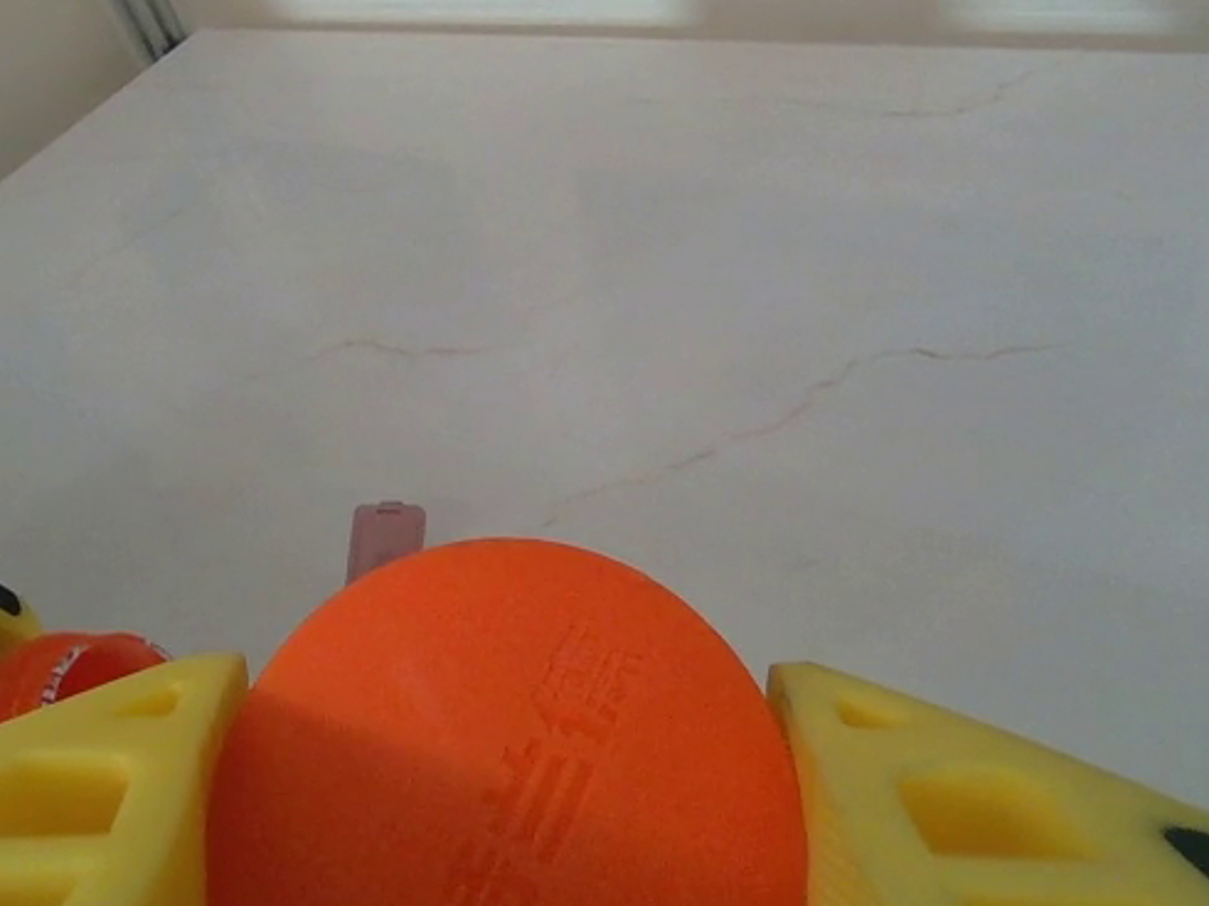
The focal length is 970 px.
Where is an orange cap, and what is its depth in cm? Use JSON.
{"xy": [501, 752], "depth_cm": 7.9}
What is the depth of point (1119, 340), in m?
0.35
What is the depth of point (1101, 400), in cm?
33.8
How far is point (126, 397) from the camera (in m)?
0.49
